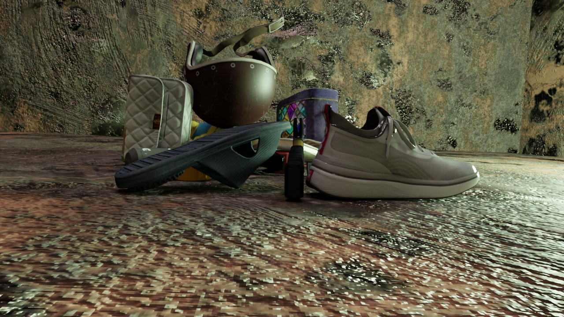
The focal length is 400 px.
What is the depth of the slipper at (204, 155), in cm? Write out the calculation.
Edge pixels: (115, 182), (277, 145)
Real size across the line of sight ≈ 24.1 cm
Size in pixels = √((277 - 115)² + (182 - 145)²) = 166 px
Distance from the camera = focal length × real size / size in pixels = 400 × 24.1 / 166 = 58.1 cm
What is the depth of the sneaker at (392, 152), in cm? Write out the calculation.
Edge pixels: (308, 169), (480, 177)
Real size across the line of sight ≈ 24.9 cm
Size in pixels = √((480 - 308)² + (177 - 169)²) = 172 px
Distance from the camera = focal length × real size / size in pixels = 400 × 24.9 / 172 = 57.9 cm
